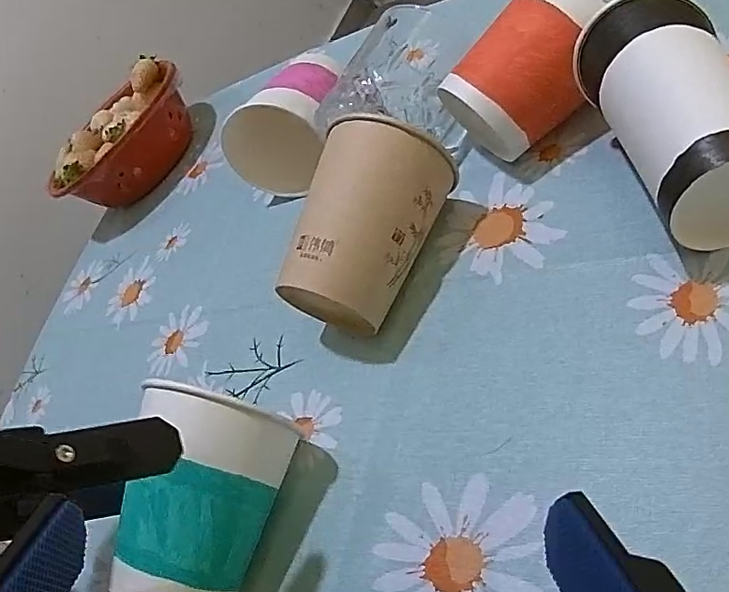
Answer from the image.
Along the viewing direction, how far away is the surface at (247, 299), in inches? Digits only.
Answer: 13.7
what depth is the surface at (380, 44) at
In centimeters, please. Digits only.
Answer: 30.0
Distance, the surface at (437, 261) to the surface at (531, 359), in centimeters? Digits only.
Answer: 7.9
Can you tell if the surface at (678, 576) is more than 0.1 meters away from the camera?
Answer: Yep.
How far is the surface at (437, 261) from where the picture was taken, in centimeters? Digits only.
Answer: 28.1
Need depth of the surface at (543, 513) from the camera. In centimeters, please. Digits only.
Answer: 18.2
